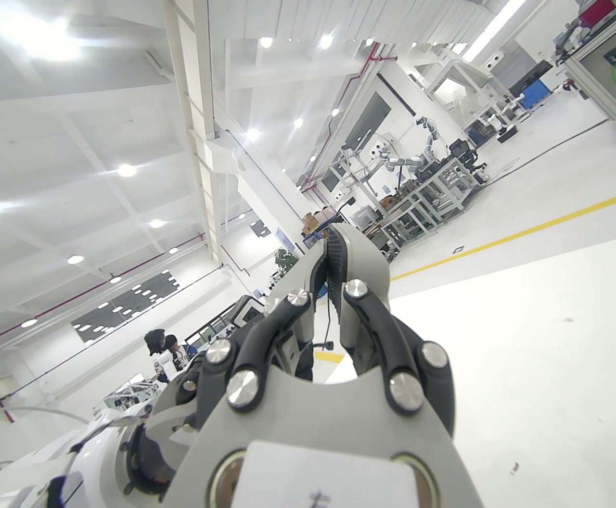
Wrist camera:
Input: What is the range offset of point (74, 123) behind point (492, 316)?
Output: Approx. 4.8 metres
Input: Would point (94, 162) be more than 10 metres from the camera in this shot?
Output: No
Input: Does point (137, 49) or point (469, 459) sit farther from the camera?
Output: Point (137, 49)
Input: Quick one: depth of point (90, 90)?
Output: Approx. 4.7 metres
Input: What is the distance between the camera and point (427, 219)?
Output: Approx. 4.0 metres
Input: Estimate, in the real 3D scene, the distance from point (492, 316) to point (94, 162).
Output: Approx. 9.3 metres
